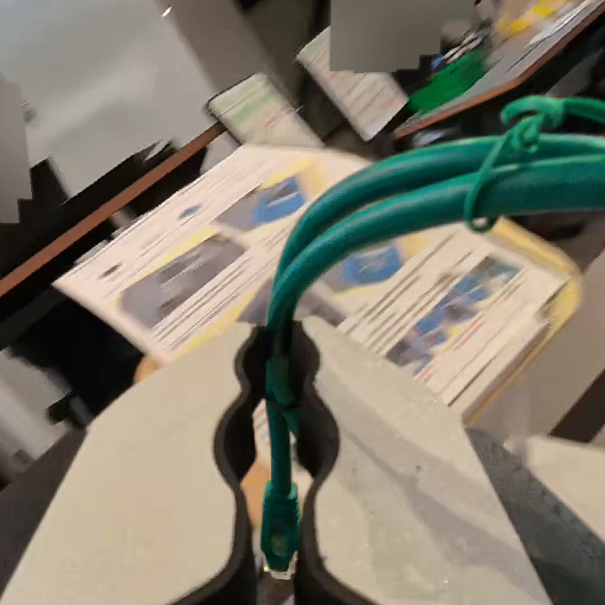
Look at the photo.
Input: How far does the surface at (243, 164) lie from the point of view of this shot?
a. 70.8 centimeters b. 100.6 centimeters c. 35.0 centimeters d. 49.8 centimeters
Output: a
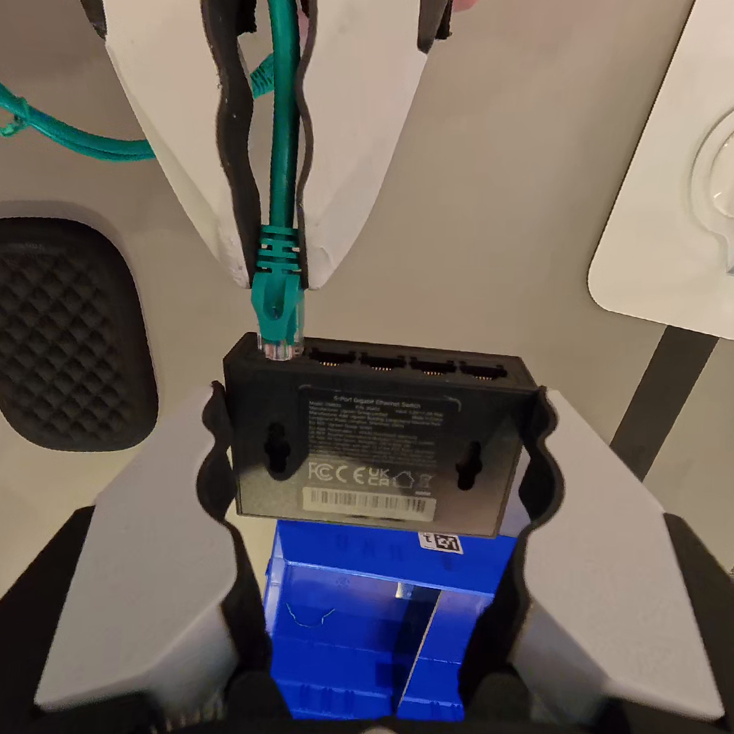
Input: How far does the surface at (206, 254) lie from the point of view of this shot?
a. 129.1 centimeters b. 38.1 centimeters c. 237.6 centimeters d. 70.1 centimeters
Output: b
